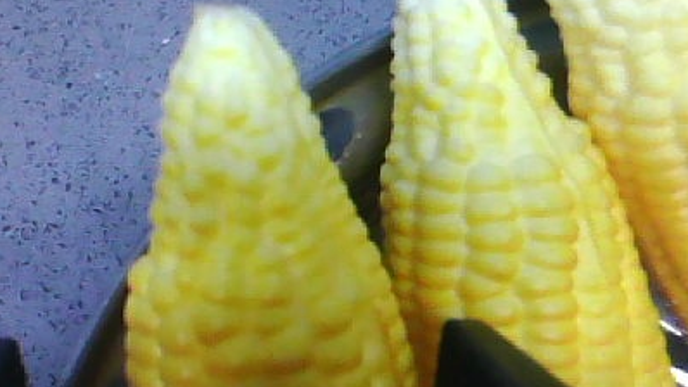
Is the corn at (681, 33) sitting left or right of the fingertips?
right

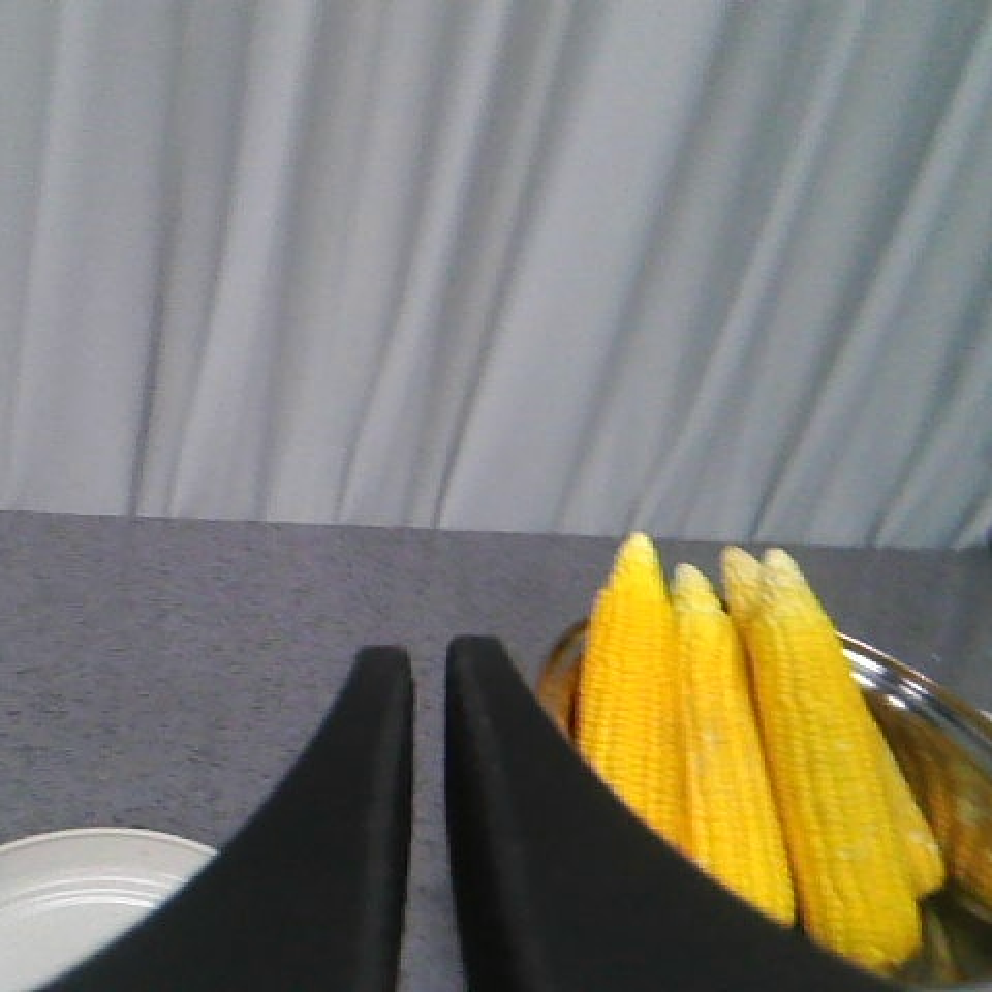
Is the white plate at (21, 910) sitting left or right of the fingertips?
left

